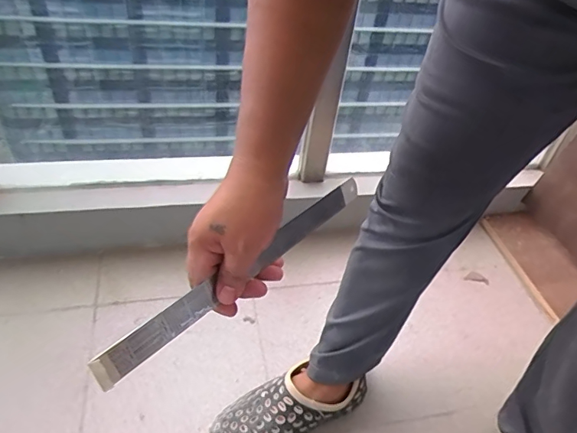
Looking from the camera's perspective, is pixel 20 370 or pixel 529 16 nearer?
pixel 529 16

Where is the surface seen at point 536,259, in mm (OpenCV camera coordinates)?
(569, 99, 1050)

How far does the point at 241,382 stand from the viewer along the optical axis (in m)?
0.811

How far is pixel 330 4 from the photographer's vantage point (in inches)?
14.58

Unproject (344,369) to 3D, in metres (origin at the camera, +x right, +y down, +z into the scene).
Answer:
(0.087, 0.236, 0.706)

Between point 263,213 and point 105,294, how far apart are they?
0.650m

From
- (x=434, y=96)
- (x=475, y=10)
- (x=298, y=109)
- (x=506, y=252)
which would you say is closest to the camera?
(x=298, y=109)

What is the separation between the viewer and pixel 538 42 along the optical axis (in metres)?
0.424

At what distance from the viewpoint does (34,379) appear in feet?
2.490

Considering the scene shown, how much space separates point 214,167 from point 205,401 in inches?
24.50

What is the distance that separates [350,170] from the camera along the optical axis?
1072mm

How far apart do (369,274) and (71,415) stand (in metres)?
0.536

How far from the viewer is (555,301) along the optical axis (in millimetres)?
976

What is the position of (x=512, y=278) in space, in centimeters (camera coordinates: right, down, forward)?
(50.3, 14.0, 102.7)

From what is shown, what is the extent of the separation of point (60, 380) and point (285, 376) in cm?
37.9

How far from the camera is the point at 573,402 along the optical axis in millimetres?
568

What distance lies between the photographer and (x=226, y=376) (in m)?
0.824

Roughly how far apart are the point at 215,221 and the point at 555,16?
35.6cm

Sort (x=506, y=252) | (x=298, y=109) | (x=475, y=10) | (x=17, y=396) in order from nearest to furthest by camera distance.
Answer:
(x=298, y=109)
(x=475, y=10)
(x=17, y=396)
(x=506, y=252)

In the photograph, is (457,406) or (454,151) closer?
(454,151)

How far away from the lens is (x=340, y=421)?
771 mm

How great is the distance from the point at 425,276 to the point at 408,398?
303 millimetres

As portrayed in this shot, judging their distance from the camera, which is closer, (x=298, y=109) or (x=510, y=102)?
(x=298, y=109)
